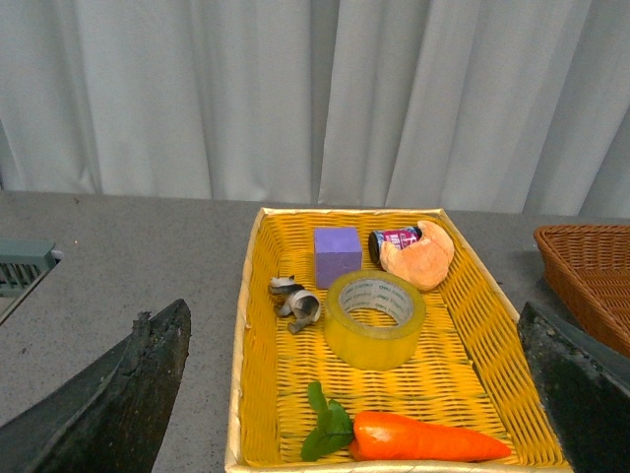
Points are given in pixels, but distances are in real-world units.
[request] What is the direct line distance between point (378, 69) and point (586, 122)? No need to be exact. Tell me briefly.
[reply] 37 cm
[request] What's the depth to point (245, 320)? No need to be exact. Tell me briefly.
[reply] 39 cm or so.
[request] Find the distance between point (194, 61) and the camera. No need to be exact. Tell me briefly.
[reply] Around 61 cm.
